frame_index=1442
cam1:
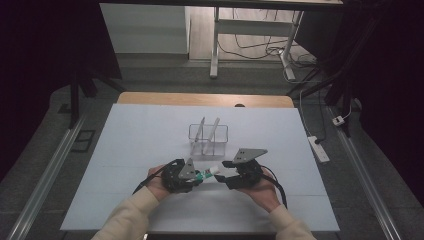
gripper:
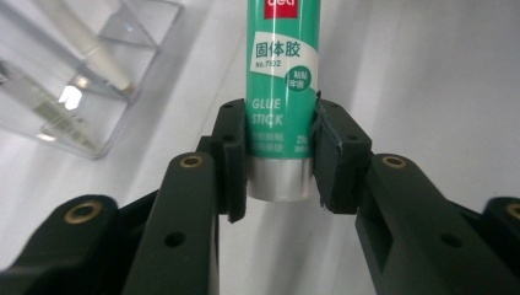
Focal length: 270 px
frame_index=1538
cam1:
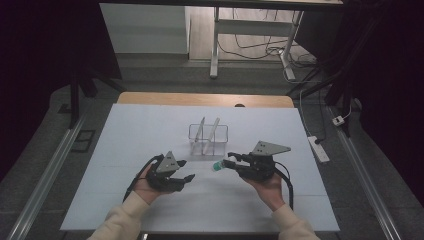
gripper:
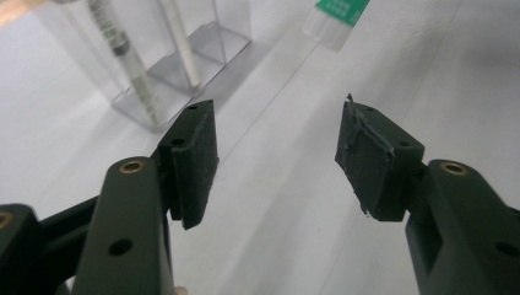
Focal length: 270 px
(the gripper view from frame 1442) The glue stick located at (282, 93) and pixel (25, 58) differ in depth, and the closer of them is the glue stick located at (282, 93).
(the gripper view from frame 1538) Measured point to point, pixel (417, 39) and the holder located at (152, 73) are 22.7 cm apart.
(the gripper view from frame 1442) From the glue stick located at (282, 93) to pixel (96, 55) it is 12.9 cm.
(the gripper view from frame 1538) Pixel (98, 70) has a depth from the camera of 17.8 cm.
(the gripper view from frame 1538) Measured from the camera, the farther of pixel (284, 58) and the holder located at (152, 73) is pixel (284, 58).
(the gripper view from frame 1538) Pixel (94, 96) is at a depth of 22.2 cm.
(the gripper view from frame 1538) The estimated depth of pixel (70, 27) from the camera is 14.5 cm.
